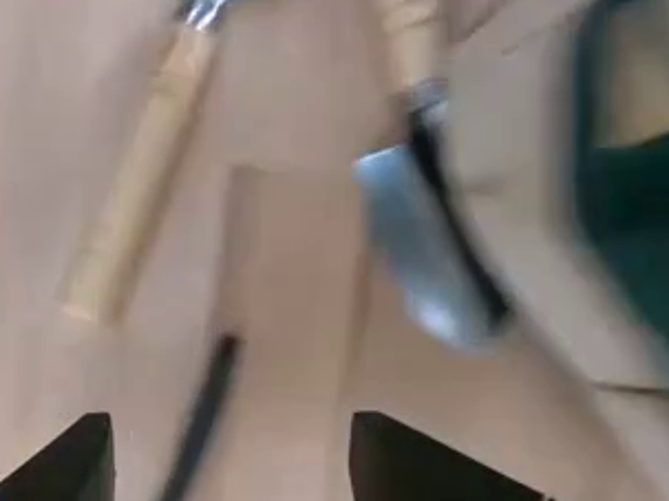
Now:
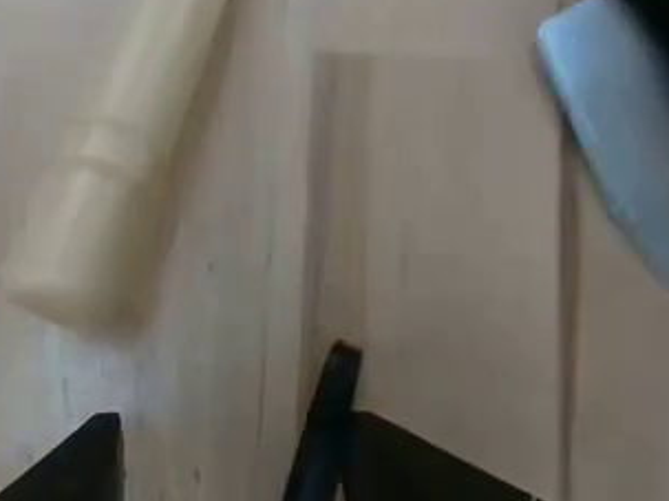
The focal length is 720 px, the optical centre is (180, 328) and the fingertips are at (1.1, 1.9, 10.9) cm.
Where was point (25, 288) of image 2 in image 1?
[69, 305]
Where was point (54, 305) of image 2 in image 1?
[83, 314]
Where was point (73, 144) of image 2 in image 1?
[95, 214]
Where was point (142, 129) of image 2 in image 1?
[129, 215]
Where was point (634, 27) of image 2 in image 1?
[407, 170]
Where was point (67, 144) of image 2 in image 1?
[87, 221]
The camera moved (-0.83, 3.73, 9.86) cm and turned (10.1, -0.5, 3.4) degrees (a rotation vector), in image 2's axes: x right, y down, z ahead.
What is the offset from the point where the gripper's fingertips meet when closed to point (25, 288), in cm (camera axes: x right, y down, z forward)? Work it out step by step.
Match in image 1: (69, 305)
Lens distortion: small
Without the rotation = (69, 305) rotated by (-10.1, 0.5, -3.4) degrees = (77, 439)
Shift in y = 439 − 288 = 151 px
Pixels from centre = 439 − 328 = 111 px
Depth = (focal length × move down − pixels from centre × move ahead) ÷ shift = (720 × 3.73 − 111 × 9.86) ÷ 151 = (2685.6 − 1094.46) ÷ 151 = 1591.14 ÷ 151 = 10.5 cm
Right of the camera = (x − centre x) × depth ÷ focal length = (25 − 180) × 10.5 ÷ 720 = -2.3 cm
Down from the camera = (y − centre y) × depth ÷ focal length = (288 − 328) × 10.5 ÷ 720 = -0.6 cm
From the fingertips = (right, down, depth) − fingertips = (-2.3, -0.6, 10.5) − (1.1, 1.9, 10.9) = (-3.4, -2.5, -0.4) cm
Between the fingers? no
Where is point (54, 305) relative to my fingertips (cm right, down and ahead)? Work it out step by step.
Match in image 1: (83, 314)
Lens distortion: small
Without the rotation = (83, 314) rotated by (-10.1, 0.5, -3.4) degrees = (91, 447)
Shift in y = 447 − 305 = 142 px
Pixels from centre = 447 − 328 = 119 px
Depth = (focal length × move down − pixels from centre × move ahead) ÷ shift = (720 × 3.73 − 119 × 9.86) ÷ 142 = (2685.6 − 1173.34) ÷ 142 = 1512.26 ÷ 142 = 10.6 cm
Right of the camera = (x − centre x) × depth ÷ focal length = (54 − 180) × 10.6 ÷ 720 = -1.9 cm
Down from the camera = (y − centre y) × depth ÷ focal length = (305 − 328) × 10.6 ÷ 720 = -0.3 cm
From the fingertips = (right, down, depth) − fingertips = (-1.9, -0.3, 10.6) − (1.1, 1.9, 10.9) = (-3.0, -2.2, -0.3) cm
Between the fingers? no
